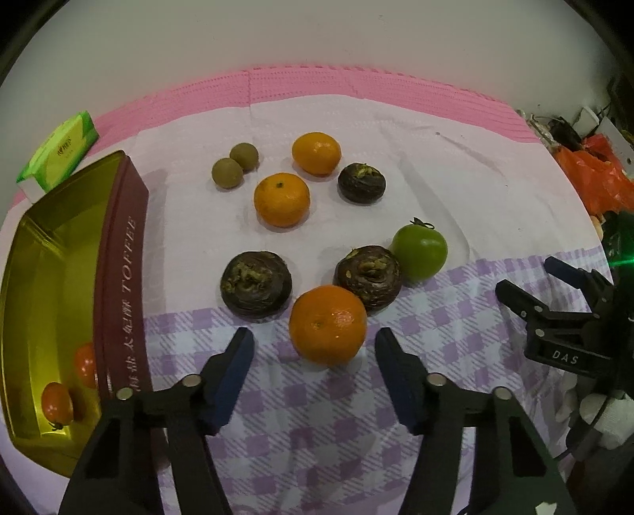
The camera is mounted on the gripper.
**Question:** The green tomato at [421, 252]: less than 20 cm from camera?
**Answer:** yes

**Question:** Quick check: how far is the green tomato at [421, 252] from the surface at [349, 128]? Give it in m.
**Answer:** around 0.165 m

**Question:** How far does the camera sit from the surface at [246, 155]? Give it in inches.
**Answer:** around 6.8 in

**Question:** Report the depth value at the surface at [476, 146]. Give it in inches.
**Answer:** around 9.7 in

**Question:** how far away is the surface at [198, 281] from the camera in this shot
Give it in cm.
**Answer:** around 14.4 cm

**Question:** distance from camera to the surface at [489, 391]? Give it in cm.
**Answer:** around 12.3 cm

